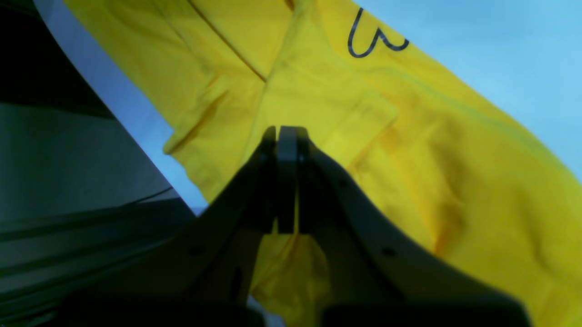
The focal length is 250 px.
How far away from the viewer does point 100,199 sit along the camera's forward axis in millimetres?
1144

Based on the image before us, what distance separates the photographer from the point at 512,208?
14.4 cm

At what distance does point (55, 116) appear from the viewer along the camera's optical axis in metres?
1.247

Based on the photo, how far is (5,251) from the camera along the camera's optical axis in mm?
177

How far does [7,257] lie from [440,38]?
1.104ft

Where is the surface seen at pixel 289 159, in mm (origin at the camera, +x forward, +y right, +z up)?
(92, -1, 2)

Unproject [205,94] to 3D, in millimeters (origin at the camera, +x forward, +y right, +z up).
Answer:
(202, -70, 56)

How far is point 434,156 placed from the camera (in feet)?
0.519

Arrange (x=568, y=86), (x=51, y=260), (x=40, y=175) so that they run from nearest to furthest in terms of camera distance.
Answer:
(x=568, y=86) < (x=51, y=260) < (x=40, y=175)

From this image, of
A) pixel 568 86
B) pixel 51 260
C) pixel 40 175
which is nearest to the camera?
pixel 568 86

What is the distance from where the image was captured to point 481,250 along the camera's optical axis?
0.148 metres

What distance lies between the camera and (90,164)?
3.832 feet

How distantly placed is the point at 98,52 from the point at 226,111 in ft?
0.544

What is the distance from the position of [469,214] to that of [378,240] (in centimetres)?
12.7

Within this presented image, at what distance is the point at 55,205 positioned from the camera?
1.247 meters

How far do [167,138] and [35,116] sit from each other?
5.467 ft

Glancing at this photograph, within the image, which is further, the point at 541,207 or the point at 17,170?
the point at 17,170

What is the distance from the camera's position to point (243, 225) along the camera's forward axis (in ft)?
0.235

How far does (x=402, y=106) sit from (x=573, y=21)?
0.101 m

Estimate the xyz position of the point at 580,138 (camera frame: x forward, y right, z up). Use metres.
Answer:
(0.136, 0.162, 0.014)

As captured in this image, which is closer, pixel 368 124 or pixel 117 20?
pixel 368 124

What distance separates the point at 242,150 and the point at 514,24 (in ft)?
0.632
